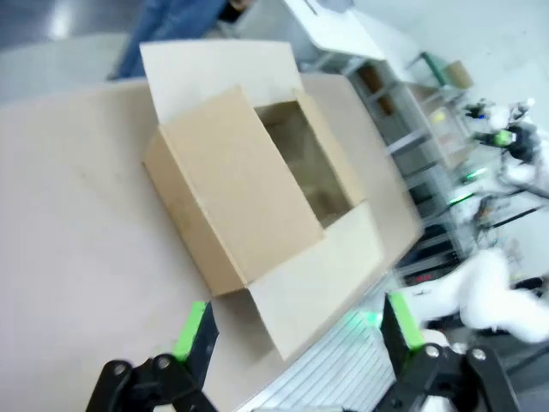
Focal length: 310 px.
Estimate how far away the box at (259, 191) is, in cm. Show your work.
Physical size ≈ 24.2 cm
Edge pixels: (208, 99), (295, 255)
Size in the image = √((295 - 208)² + (255 - 99)²) = 179 px
Depth = focal length · physical size / size in the image = 310 · 24.2 / 179 = 41.9 cm
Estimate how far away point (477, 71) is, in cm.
241.6
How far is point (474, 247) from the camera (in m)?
1.58
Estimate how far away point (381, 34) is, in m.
1.79
